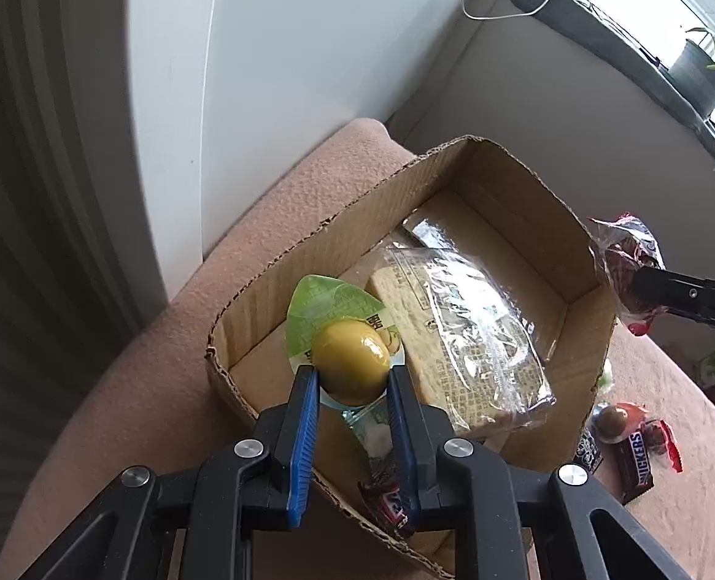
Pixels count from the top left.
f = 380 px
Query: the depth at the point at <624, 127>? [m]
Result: I'd say 0.510 m.
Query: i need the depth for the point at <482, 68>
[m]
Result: About 0.576 m.
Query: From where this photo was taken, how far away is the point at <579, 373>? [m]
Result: It's 0.209 m away.
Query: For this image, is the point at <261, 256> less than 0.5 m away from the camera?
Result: yep
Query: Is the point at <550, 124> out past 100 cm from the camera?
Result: nope
